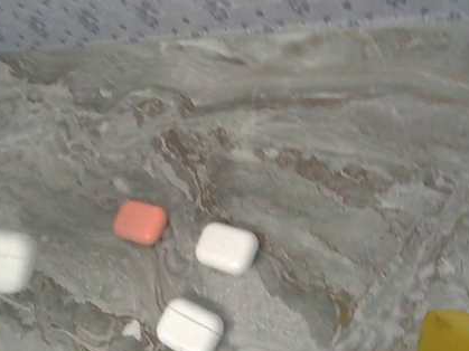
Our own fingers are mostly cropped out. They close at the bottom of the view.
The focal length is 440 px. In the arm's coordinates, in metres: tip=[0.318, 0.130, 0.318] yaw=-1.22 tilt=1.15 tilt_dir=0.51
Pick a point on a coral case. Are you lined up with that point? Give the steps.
Coral case: pixel (140, 224)
Spot straight below the gripper: below the image
Offset right in the image ≈ -0.167 m
Offset up in the image ≈ 0.214 m
Image right, in the arm's axes = (cos(yaw), sin(yaw)) = (cos(-1.22), sin(-1.22)) = (0.344, -0.939)
Image up, in the arm's axes = (-sin(yaw), cos(yaw)) = (0.939, 0.344)
Move = offset right * image right + offset up * image up = -0.167 * (0.344, -0.939) + 0.214 * (0.939, 0.344) = (0.143, 0.230) m
New position = tip + move = (0.318, 0.130) + (0.143, 0.230) = (0.461, 0.360) m
Distance to move = sqrt(0.143^2 + 0.230^2) = 0.271 m
Lined up (within 0.02 m)? 0.271 >= 0.02, so no
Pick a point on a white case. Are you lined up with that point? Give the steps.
White case: pixel (226, 248)
Spot straight below the gripper: below the image
Offset right in the image ≈ -0.072 m
Offset up in the image ≈ 0.168 m
Image right, in the arm's axes = (cos(yaw), sin(yaw)) = (cos(-1.22), sin(-1.22)) = (0.344, -0.939)
Image up, in the arm's axes = (-sin(yaw), cos(yaw)) = (0.939, 0.344)
Move = offset right * image right + offset up * image up = -0.072 * (0.344, -0.939) + 0.168 * (0.939, 0.344) = (0.133, 0.125) m
New position = tip + move = (0.318, 0.130) + (0.133, 0.125) = (0.451, 0.255) m
Distance to move = sqrt(0.133^2 + 0.125^2) = 0.183 m
Lined up (within 0.02 m)? 0.183 >= 0.02, so no
